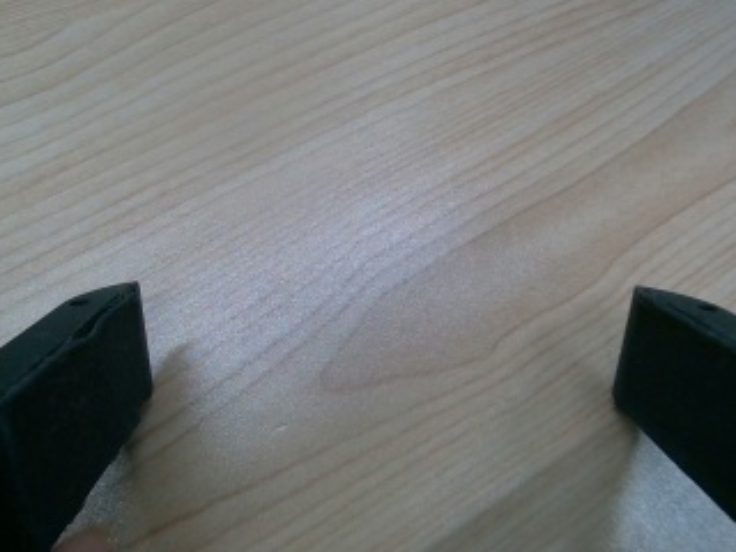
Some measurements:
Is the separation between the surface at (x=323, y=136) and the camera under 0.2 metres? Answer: yes
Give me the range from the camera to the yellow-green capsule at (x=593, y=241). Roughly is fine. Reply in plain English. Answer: No yellow-green capsule in view, so I can't say.
